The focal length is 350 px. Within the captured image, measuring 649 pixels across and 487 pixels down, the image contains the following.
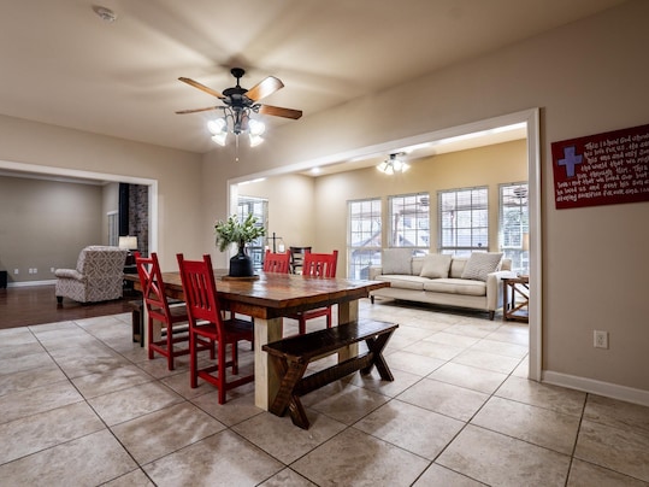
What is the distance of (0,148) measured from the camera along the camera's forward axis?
425 centimetres

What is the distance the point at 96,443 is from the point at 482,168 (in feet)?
20.5

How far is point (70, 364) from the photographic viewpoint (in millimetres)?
2959

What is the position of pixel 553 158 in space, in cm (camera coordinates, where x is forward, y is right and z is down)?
(276, 174, -65)

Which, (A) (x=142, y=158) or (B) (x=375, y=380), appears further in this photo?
(A) (x=142, y=158)

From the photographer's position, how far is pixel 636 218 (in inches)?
97.6

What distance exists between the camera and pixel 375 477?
1600 millimetres

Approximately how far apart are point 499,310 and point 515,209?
1.67 metres

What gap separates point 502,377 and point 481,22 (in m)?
2.76

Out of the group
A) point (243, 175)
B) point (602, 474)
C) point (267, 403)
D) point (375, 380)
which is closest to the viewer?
point (602, 474)

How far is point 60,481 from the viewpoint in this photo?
1506mm

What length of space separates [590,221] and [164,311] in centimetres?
339

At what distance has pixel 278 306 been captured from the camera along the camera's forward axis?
6.61 feet

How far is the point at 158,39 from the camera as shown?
9.19 feet

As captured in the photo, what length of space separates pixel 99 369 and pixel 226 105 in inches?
105

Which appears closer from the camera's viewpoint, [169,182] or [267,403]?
[267,403]

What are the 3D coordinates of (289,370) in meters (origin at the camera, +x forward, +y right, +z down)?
(2.06, -0.21, 0.75)

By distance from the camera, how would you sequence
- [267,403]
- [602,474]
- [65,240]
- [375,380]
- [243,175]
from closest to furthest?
[602,474], [267,403], [375,380], [243,175], [65,240]

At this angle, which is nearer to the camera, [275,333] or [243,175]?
[275,333]

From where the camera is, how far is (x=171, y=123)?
479cm

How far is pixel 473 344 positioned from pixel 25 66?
5211 mm

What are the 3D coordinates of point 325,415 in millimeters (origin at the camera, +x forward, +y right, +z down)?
(2165, 2, 1062)

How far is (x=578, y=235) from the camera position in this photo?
2693mm
